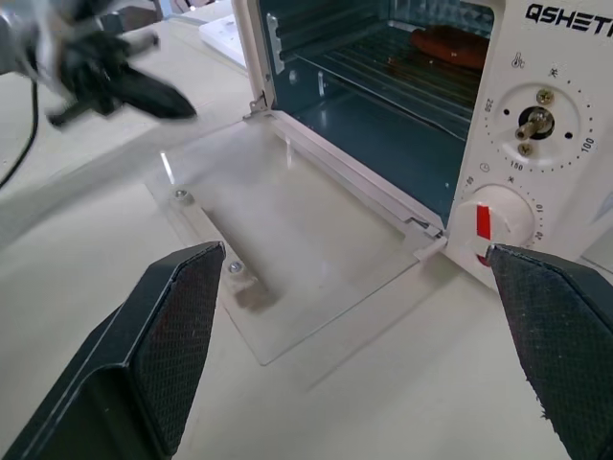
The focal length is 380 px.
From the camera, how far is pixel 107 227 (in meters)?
0.360

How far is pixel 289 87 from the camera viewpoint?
39.2 centimetres

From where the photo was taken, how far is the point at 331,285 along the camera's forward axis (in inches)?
11.17

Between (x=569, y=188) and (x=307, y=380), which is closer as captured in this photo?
(x=569, y=188)

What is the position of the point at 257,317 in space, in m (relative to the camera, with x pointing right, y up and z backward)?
(-0.032, -0.063, -0.272)

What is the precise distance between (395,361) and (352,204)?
14.6cm

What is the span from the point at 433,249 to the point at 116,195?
12.60 inches

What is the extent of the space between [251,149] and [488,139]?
0.280 meters

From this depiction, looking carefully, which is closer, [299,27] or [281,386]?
[281,386]

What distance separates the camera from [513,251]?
0.091m

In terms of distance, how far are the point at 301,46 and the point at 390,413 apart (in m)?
0.331

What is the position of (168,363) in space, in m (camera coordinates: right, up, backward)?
(-0.024, -0.024, -0.068)

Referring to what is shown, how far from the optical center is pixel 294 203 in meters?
0.352

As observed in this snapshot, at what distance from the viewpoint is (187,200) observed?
0.353 metres

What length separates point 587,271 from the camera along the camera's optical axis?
0.074 m

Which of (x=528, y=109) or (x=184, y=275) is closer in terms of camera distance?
(x=184, y=275)

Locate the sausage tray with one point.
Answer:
[451,47]

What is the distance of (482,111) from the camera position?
0.182m
